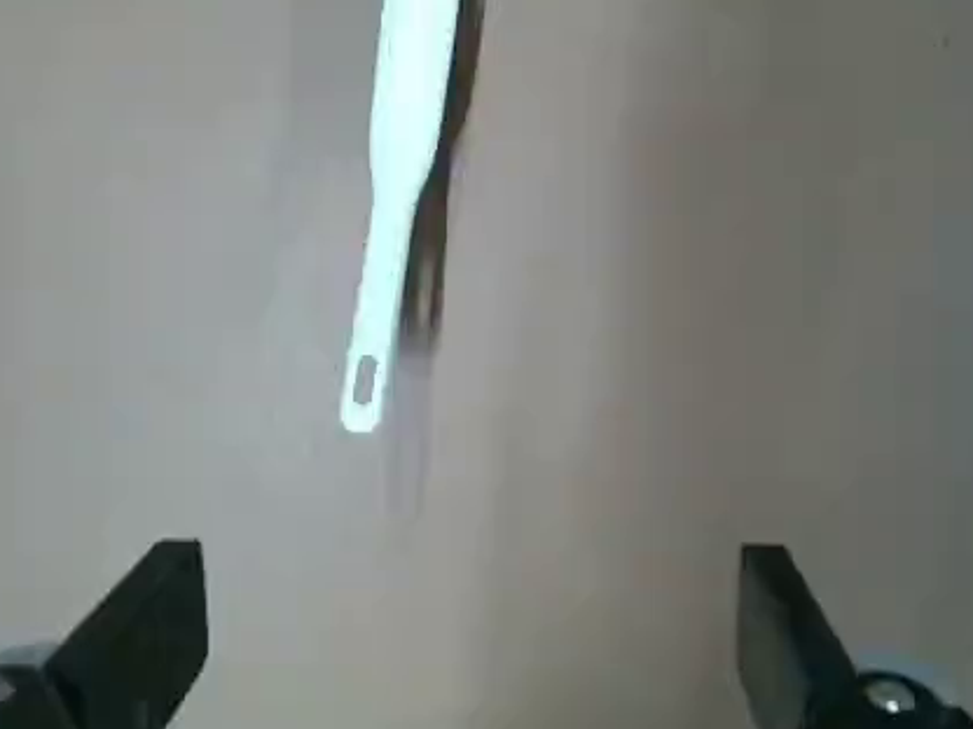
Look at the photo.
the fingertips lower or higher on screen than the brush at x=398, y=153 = Lower
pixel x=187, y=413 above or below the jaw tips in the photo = Above
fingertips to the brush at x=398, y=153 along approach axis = 33 cm
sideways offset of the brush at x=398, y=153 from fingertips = Left 6 cm
